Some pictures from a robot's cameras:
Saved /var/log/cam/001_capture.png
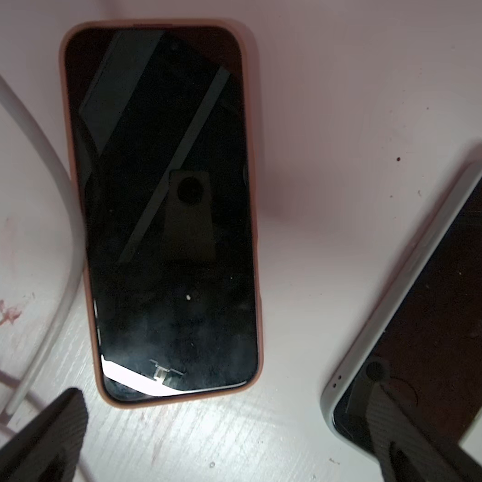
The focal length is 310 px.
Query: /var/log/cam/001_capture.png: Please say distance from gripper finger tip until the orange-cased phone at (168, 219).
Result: 0.068 m
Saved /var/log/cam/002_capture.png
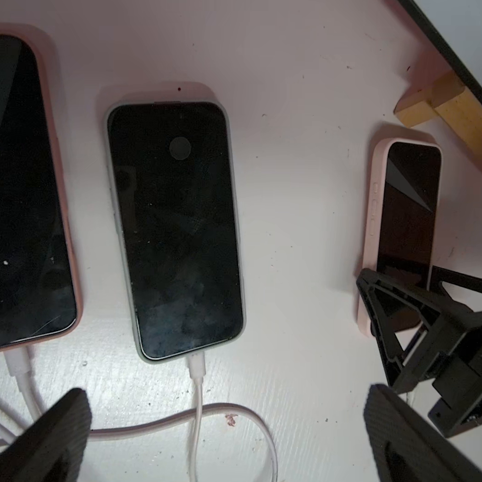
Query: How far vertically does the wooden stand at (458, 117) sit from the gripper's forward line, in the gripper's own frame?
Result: up: 0.056 m
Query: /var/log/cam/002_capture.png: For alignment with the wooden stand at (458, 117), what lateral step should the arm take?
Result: right: 0.155 m
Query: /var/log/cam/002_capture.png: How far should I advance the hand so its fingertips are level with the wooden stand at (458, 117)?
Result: 0.154 m
